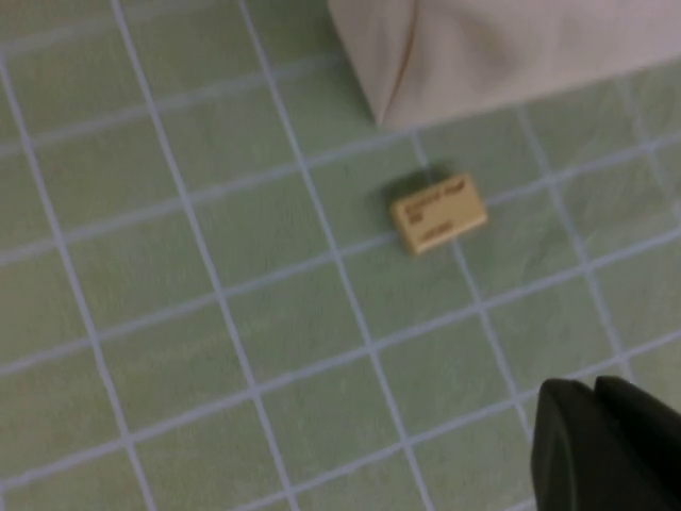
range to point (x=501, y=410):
267mm
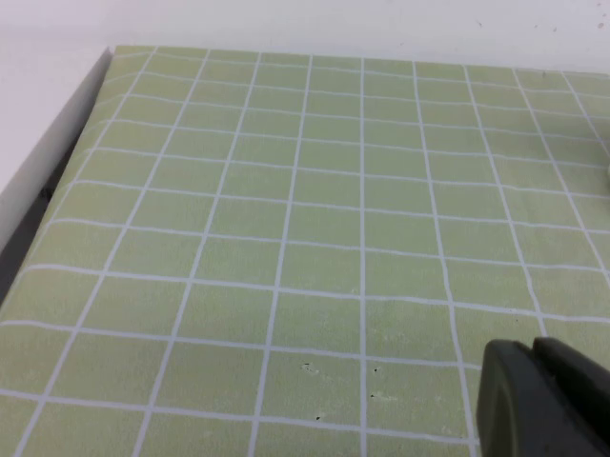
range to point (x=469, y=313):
310mm
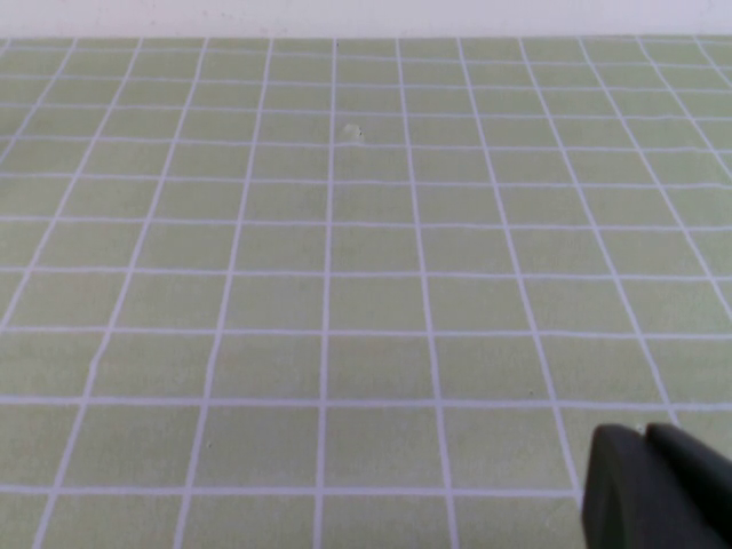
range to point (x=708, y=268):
401mm
